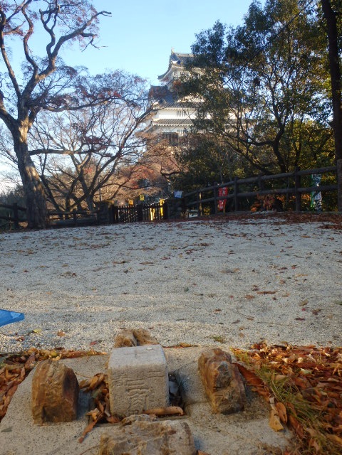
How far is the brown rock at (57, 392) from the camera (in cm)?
112.8
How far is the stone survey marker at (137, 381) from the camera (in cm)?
112.1
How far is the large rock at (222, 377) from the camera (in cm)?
112.8
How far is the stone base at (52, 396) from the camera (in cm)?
108.7
